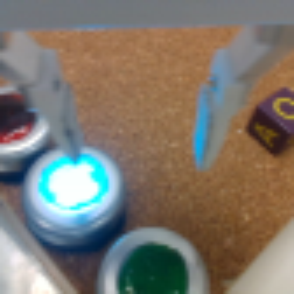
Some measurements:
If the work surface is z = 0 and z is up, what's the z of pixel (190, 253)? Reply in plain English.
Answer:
It's 1.3 in up.
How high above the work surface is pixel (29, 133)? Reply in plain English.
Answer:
Its height is 1.6 in.
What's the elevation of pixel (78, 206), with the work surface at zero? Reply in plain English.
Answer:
It's 1.7 in up.
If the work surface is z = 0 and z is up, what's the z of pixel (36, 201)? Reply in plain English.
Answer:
It's 1.7 in up.
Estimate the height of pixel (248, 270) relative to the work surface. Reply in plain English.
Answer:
Its height is 0.0 in.
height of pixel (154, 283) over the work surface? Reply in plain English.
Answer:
Its height is 1.6 in.
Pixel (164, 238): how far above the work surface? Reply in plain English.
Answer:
It's 1.3 in up.
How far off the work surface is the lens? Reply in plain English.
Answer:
The camera is at 10.4 in.
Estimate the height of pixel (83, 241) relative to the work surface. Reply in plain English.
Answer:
Its height is 1.0 in.
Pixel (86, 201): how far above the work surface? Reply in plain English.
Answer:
It's 1.6 in up.
